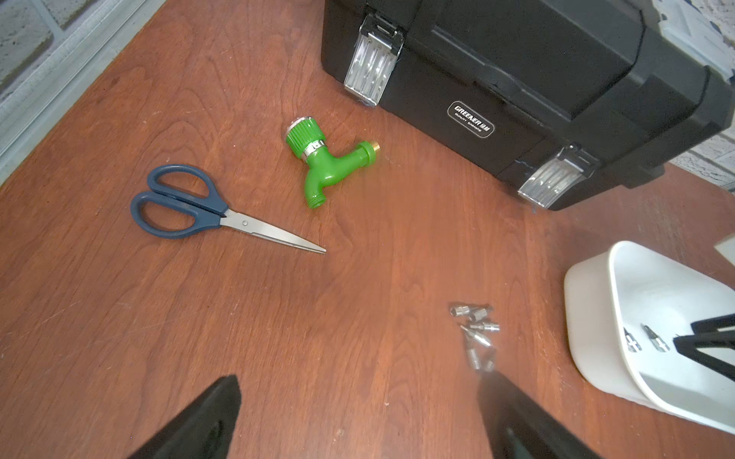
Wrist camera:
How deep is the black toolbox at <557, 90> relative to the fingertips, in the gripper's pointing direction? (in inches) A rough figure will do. 9 in
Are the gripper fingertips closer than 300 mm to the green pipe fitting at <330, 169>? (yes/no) Yes
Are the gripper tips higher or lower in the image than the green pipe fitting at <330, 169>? Lower
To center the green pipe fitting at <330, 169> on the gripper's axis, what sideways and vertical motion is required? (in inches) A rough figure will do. 1 in left / 1 in up
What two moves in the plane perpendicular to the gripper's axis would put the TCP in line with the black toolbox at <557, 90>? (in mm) 192 mm right / 94 mm up
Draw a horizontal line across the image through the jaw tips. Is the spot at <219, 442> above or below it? Below
